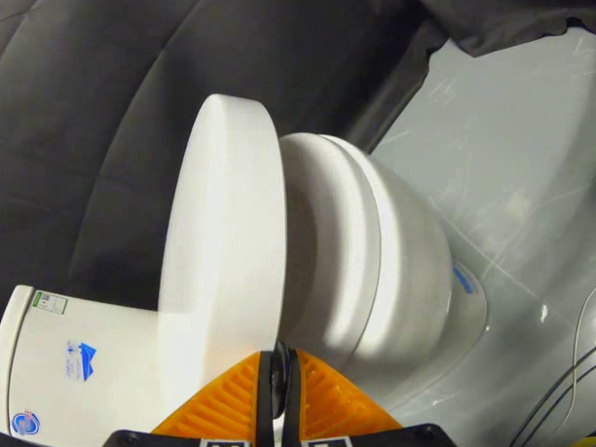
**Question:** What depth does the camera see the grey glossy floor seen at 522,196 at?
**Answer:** 568 millimeters

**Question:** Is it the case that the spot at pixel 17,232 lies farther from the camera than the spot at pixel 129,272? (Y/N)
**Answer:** N

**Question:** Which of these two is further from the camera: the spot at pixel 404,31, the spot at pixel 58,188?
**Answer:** The spot at pixel 404,31

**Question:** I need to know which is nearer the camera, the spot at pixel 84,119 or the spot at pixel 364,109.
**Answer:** The spot at pixel 84,119

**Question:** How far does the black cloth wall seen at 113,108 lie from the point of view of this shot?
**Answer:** 567 millimeters

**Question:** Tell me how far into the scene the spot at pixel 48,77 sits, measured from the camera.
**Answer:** 440 millimeters

